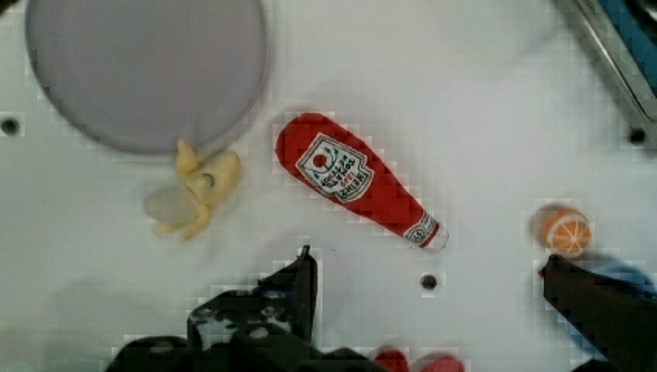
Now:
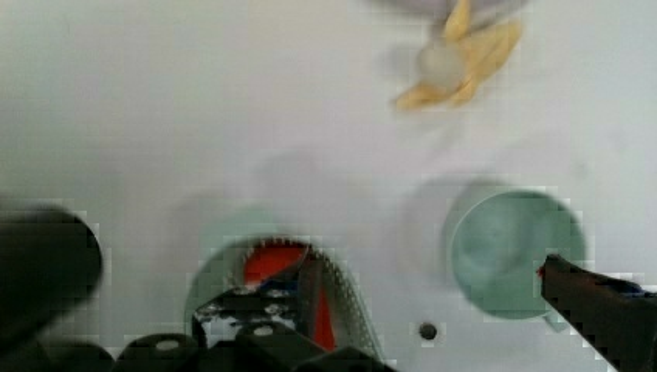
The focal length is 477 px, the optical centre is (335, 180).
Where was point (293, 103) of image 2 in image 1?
out of view
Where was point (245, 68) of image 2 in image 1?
out of view
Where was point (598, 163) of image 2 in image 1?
out of view
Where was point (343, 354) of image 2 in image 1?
on the gripper
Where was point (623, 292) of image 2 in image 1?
on the gripper
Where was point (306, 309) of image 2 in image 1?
on the gripper
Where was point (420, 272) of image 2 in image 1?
out of view
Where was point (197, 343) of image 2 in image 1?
on the gripper
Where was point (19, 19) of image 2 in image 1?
out of view
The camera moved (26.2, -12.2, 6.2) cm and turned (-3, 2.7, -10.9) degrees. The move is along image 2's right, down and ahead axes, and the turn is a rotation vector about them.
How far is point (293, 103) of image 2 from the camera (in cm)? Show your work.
Same point in image 1: out of view, so can't triangulate
Depth: about 47.2 cm
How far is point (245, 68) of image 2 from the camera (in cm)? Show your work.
Same point in image 1: out of view, so can't triangulate
Depth: about 47.0 cm
